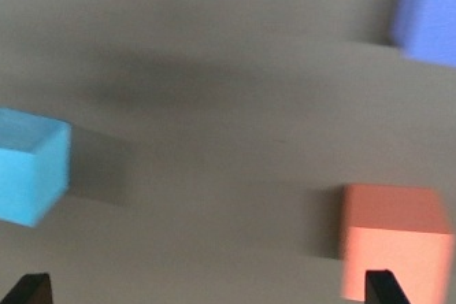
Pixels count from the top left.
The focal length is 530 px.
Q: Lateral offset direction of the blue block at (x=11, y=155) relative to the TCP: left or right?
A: Hmm, left.
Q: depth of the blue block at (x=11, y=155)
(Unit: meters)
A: It's 0.357 m away.
